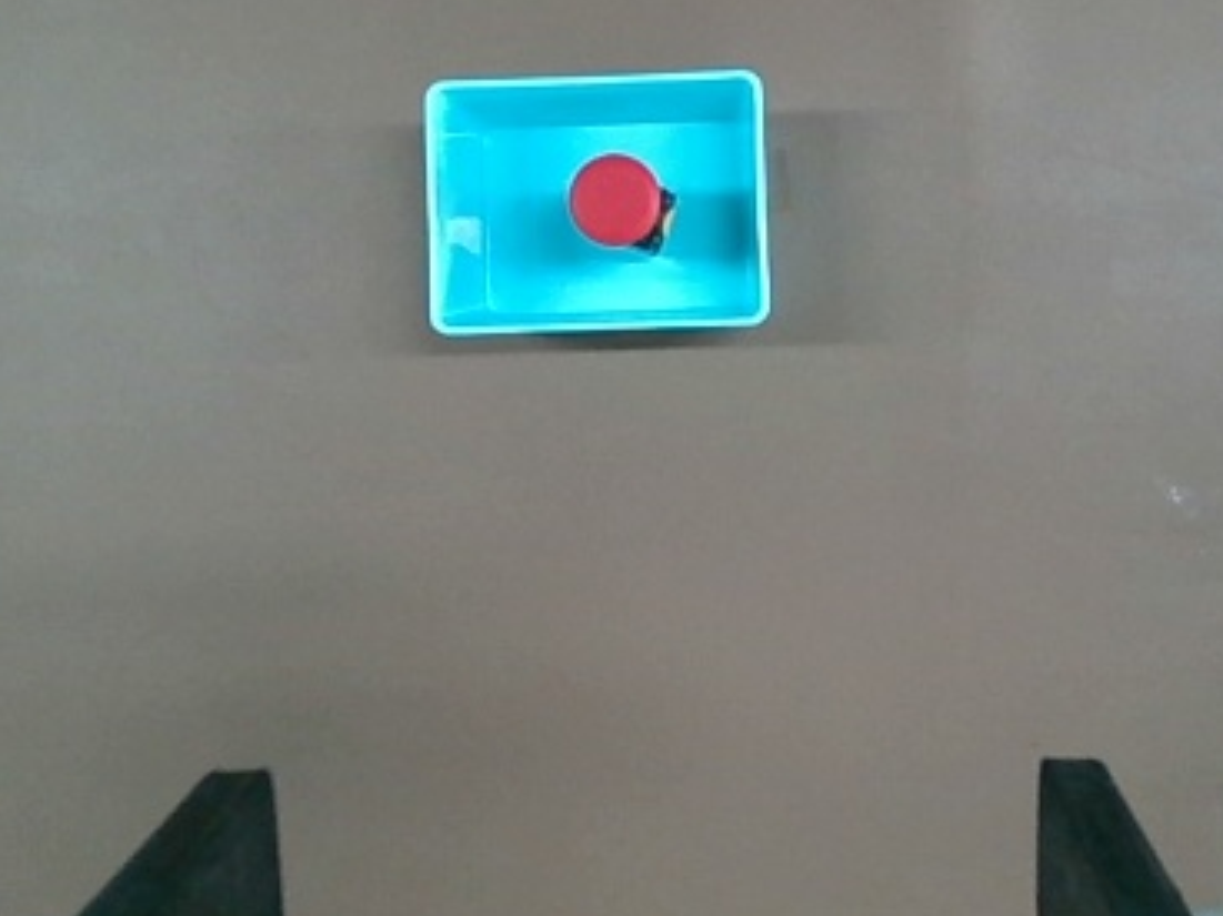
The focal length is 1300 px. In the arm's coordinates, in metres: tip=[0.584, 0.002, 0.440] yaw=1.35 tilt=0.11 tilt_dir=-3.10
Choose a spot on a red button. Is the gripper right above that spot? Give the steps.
Red button: pixel (621, 201)
Going straight down, the gripper lands at: (755, 457)
Error right in the image ≈ -0.052 m
Error up in the image ≈ 0.114 m
Image right, in the arm's axes = (cos(yaw), sin(yaw)) = (cos(1.35), sin(1.35)) = (0.219, 0.976)
Image up, in the arm's axes = (-sin(yaw), cos(yaw)) = (-0.976, 0.219)
Move = error right · image right + error up · image up = -0.052 · (0.219, 0.976) + 0.114 · (-0.976, 0.219) = (-0.123, -0.026) m
New position = tip + move = (0.584, 0.002) + (-0.123, -0.026) = (0.461, -0.024) m
Length of the move = √((-0.123)² + (-0.026)²) = 0.126 m
Lined up (within 0.02 m)? 0.126 ≥ 0.02, so no
